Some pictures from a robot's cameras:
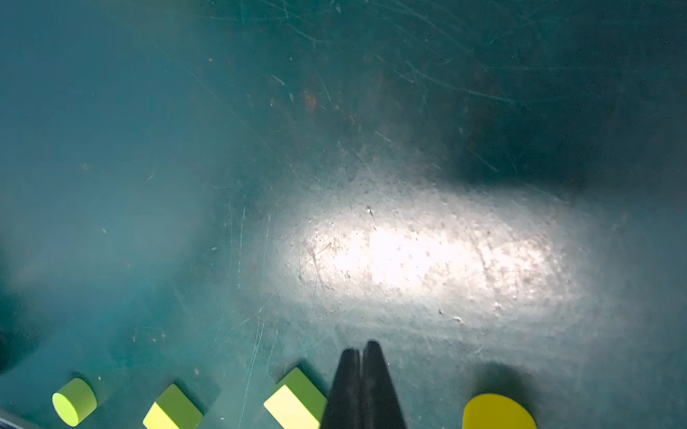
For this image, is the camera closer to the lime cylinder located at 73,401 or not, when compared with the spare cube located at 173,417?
no

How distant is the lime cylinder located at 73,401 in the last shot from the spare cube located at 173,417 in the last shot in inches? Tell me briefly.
Around 4.6 in.

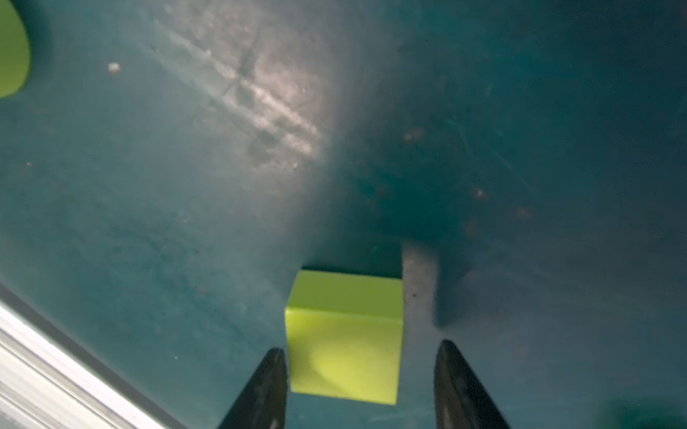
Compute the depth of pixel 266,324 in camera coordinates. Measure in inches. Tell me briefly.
Looks like 4.6 in.

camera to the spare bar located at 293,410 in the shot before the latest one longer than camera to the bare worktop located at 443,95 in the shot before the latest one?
yes

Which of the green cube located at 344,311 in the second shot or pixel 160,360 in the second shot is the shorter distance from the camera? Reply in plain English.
Should be the green cube located at 344,311 in the second shot.

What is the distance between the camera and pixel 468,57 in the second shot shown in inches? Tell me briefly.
2.7 in or so.

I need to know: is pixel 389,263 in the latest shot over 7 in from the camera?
no

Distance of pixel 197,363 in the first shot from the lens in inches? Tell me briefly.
9.5 in from the camera.

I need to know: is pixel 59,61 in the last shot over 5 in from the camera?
no

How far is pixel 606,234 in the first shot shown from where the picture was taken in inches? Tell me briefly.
Estimated at 4.7 in.

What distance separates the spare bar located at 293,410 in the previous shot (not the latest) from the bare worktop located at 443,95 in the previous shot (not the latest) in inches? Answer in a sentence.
The distance is about 6.6 in.

